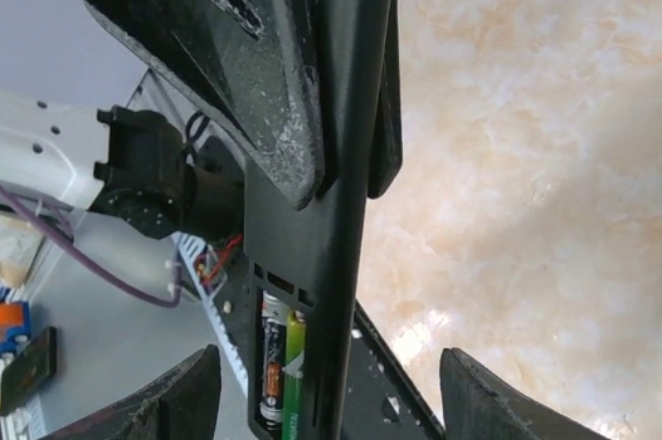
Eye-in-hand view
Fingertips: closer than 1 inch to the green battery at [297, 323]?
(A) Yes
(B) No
(A) Yes
